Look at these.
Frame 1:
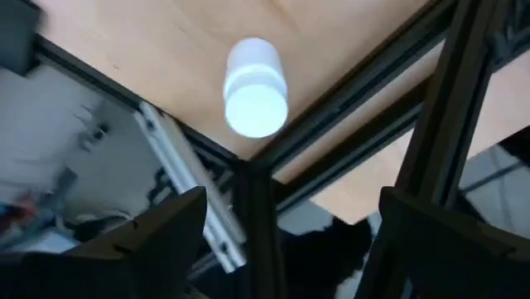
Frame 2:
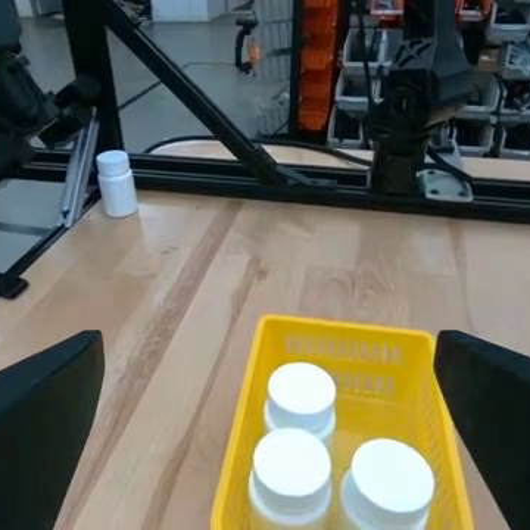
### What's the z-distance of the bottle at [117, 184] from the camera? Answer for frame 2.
55.0 cm, roughly.

